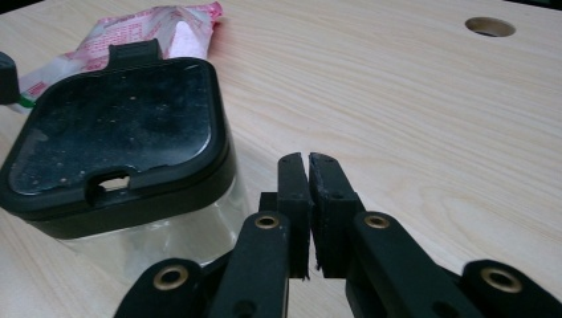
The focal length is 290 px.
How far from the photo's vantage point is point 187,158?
9.2 centimetres

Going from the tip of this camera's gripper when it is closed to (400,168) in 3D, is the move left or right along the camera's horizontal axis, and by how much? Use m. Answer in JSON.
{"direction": "right", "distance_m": 0.073}

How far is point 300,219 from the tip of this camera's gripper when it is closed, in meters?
0.04

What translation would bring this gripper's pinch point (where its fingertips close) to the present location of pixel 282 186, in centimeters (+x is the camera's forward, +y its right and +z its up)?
(-2.9, -0.8, -0.1)

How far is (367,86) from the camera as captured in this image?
10.11 inches

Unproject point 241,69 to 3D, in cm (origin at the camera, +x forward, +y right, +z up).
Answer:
(28.4, -3.8, 8.8)

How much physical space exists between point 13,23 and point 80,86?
1.329 ft

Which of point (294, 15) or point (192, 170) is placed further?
point (294, 15)

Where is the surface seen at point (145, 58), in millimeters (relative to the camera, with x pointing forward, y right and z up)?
(130, -62, 45)

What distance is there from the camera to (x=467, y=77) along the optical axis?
0.855ft

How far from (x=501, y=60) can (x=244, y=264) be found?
33.2cm

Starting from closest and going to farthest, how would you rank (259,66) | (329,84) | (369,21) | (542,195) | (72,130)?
(72,130), (542,195), (329,84), (259,66), (369,21)

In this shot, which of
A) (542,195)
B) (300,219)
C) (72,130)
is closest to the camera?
(300,219)

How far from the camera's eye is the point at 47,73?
0.726 feet

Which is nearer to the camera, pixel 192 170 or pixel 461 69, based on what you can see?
pixel 192 170

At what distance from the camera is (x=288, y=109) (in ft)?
0.79

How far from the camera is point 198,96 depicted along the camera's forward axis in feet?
0.37

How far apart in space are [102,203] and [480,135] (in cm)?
24.0

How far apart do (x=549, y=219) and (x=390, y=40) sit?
0.22m

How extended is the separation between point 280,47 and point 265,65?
0.04 m

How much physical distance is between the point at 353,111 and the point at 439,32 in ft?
0.58

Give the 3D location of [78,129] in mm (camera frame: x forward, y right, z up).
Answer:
(101, -71, 10)

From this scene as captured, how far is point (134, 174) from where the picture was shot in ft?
0.29

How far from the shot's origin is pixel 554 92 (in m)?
0.24

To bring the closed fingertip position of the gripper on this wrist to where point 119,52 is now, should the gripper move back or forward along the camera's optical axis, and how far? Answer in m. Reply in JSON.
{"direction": "forward", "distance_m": 0.021}

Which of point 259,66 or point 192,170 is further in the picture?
point 259,66

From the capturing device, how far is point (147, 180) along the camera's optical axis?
88 mm
